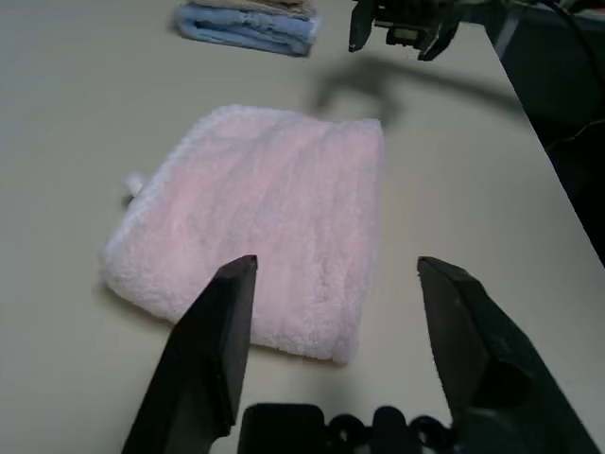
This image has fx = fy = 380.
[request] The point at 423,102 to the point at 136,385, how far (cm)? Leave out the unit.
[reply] 37.3
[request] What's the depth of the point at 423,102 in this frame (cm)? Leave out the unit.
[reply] 39.6
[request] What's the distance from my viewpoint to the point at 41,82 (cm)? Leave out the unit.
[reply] 33.1
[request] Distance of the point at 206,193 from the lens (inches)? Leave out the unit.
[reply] 8.0
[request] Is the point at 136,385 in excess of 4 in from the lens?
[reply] yes
